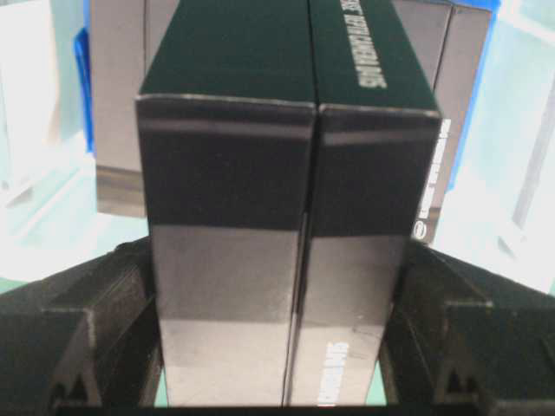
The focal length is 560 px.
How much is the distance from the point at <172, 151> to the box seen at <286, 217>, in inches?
1.0 inches

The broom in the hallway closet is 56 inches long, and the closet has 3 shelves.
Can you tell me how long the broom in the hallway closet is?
The broom in the hallway closet is 56 inches long.

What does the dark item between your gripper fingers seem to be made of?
Cardboard, by the look of it

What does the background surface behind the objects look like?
A pale, whitish-teal surface

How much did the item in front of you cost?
I can't tell its price from what I see.

